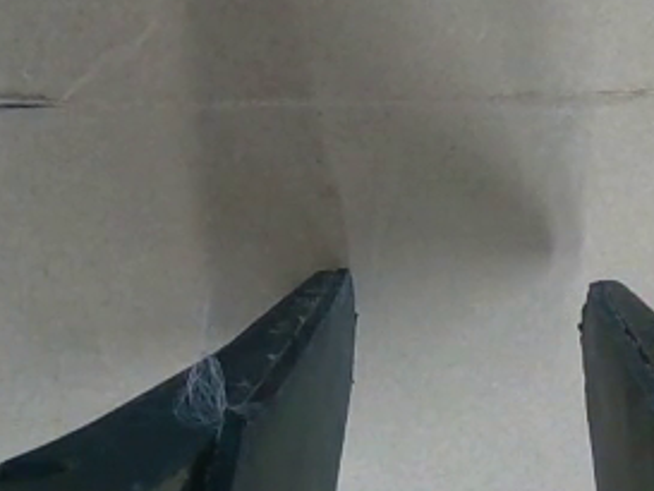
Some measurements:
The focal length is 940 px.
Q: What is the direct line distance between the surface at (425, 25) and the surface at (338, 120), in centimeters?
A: Roughly 1.9 centimeters in a straight line.
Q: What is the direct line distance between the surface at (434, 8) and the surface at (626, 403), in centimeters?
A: Roughly 6.3 centimeters in a straight line.
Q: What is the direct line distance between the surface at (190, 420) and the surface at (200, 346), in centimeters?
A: Roughly 6.4 centimeters in a straight line.
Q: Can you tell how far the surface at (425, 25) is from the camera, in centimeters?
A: Depth: 13.4 centimeters.
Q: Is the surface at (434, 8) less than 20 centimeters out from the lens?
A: Yes
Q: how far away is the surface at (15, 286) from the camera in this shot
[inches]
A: 5.6 inches, roughly.
